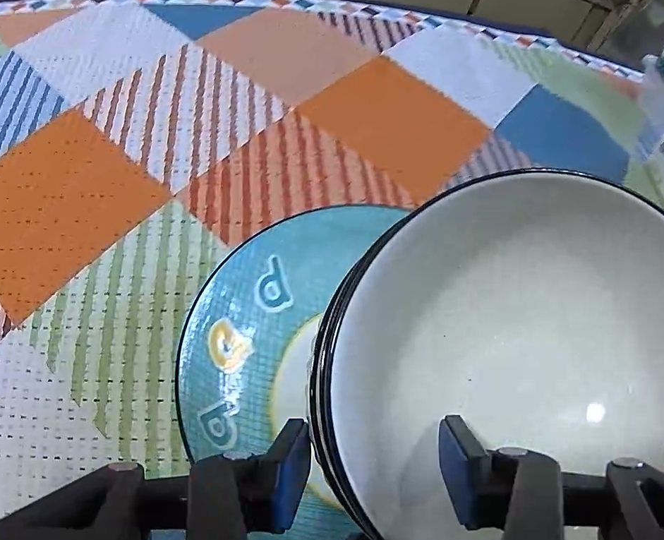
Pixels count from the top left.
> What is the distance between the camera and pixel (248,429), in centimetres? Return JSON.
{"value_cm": 22.2}
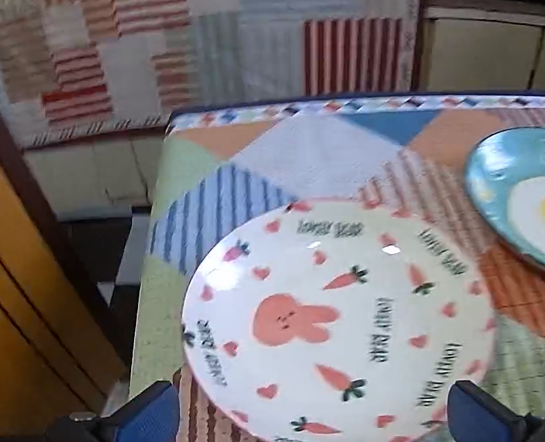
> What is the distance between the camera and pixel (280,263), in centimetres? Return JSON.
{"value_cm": 36.7}
